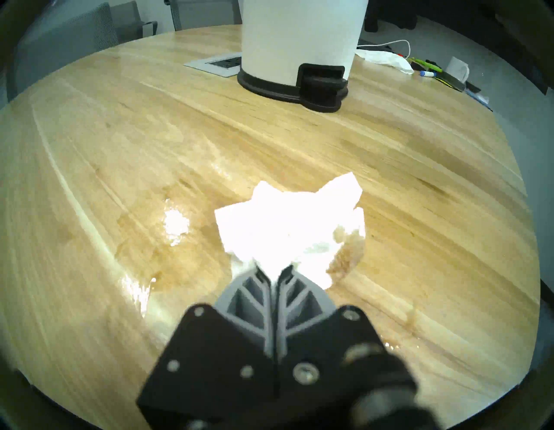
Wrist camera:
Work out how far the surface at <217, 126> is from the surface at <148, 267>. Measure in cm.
About 16.1 cm.
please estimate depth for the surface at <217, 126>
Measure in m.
It's about 0.218 m away.
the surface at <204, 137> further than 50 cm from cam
no
